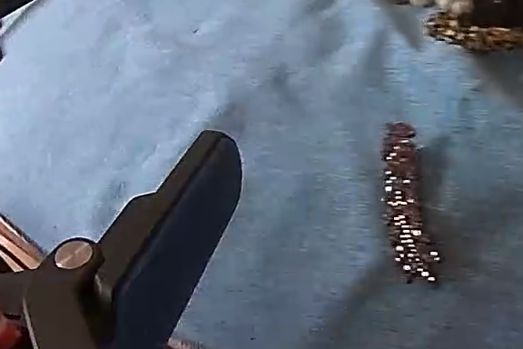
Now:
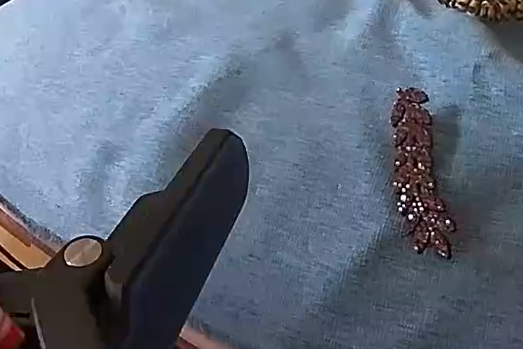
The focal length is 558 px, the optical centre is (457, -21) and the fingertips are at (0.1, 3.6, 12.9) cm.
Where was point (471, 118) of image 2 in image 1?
[458, 150]
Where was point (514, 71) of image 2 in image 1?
[500, 102]
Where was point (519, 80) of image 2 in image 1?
[505, 112]
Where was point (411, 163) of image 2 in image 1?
[400, 196]
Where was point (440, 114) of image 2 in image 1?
[429, 147]
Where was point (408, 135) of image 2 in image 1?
[397, 169]
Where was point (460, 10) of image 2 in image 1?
[449, 43]
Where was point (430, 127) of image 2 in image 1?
[418, 161]
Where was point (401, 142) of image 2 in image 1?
[391, 175]
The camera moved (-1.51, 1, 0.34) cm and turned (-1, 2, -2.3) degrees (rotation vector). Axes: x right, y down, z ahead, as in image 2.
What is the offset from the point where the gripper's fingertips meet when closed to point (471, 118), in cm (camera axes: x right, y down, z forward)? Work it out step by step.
Same point in image 1: (458, 150)
Lens distortion: small
Corrected for the turn = (458, 150) rotated by (1, -2, 2.3) degrees = (432, 139)
Shift in x = 432 - 471 = -39 px
Pixels from centre = 432 - 457 = -25 px
Depth = (focal length · move right - pixels from centre · move ahead) / shift = (558 · (-1.51) - (-25) · 0.34) / (-39) = (-842.58 - (-8.5)) / (-39) = -834.08 / (-39) = 21.4 cm
Right of the camera = (x - centre x) · depth / focal length = (471 - 457) · 21.4 / 558 = 0.5 cm
Down from the camera = (y - centre y) · depth / focal length = (118 - (-21)) · 21.4 / 558 = 5.3 cm
From the fingertips = (right, down, depth) - fingertips = (0.5, 5.3, 21.4) - (0.1, 3.6, 12.9) = (0.4, 1.7, 8.5) cm
Would the fingertips close on that exact spot? no
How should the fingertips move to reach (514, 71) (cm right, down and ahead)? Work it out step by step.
Same point in image 1: (500, 102)
Lens distortion: small
Corrected for the turn = (500, 102) rotated by (1, -2, 2.3) degrees = (476, 93)
Shift in x = 476 - 514 = -38 px
Pixels from centre = 476 - 457 = 19 px
Depth = (focal length · move right - pixels from centre · move ahead) / shift = (558 · (-1.51) - 19 · 0.34) / (-38) = (-842.58 - 6.46) / (-38) = -849.04 / (-38) = 22.3 cm
Right of the camera = (x - centre x) · depth / focal length = (514 - 457) · 22.3 / 558 = 2.3 cm
Down from the camera = (y - centre y) · depth / focal length = (71 - (-21)) · 22.3 / 558 = 3.7 cm
From the fingertips = (right, down, depth) - fingertips = (2.3, 3.7, 22.3) - (0.1, 3.6, 12.9) = (2.2, 0.1, 9.4) cm
Would the fingertips close on that exact spot? no
